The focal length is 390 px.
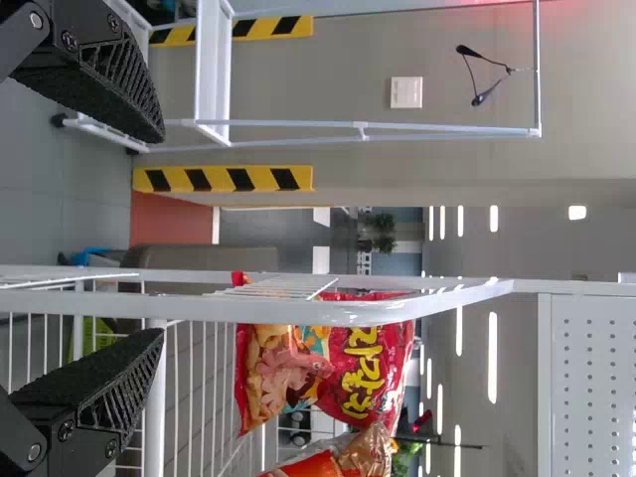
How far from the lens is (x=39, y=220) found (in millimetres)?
1243

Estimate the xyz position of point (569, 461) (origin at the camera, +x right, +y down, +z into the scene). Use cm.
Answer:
(30.0, 27.0, 45.8)

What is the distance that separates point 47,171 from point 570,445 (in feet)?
4.962

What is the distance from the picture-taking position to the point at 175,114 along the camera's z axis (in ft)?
5.603

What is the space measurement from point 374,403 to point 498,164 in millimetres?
1277

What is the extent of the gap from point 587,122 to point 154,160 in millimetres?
1732

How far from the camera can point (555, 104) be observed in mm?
1440

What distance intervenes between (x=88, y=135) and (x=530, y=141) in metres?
1.651

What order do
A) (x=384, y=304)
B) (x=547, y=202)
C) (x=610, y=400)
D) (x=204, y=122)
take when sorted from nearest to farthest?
(x=384, y=304), (x=610, y=400), (x=204, y=122), (x=547, y=202)

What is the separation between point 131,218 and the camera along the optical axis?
66.58 inches

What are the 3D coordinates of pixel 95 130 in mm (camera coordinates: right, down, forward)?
(-792, -373, 1386)

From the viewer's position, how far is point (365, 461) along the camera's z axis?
16.38 inches

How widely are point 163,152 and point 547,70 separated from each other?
5.167ft

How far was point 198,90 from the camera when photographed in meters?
1.315

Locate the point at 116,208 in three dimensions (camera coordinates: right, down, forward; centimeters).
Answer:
(-82.6, -10.9, 160.1)

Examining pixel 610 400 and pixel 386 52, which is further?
pixel 386 52

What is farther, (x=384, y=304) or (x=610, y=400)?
(x=610, y=400)

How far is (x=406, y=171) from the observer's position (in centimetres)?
151.5

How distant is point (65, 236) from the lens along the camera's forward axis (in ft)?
4.410

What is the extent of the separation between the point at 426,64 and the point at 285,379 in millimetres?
1474

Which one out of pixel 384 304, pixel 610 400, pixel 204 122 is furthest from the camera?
pixel 204 122

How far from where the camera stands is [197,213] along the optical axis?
2262 millimetres

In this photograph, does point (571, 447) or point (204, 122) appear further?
point (204, 122)
